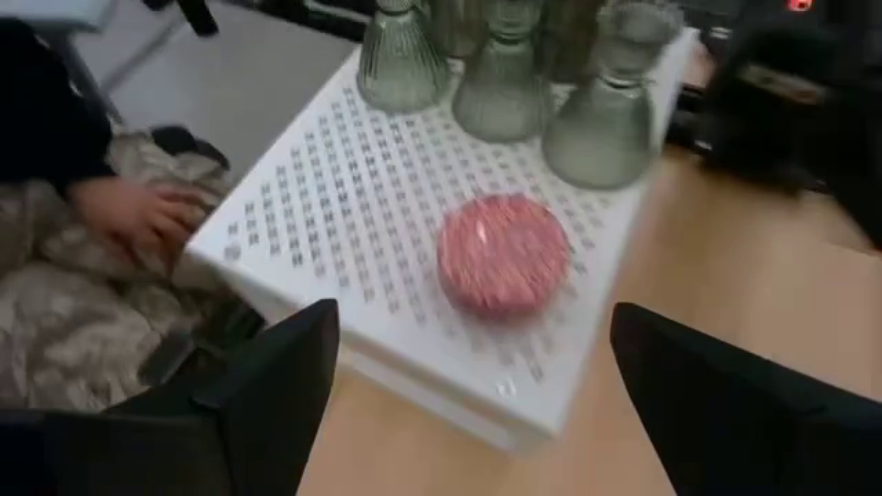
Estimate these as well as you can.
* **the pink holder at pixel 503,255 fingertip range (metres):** 0.10
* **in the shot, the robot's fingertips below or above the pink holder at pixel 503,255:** below
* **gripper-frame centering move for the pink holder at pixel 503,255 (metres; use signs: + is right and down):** (0.02, 0.02)
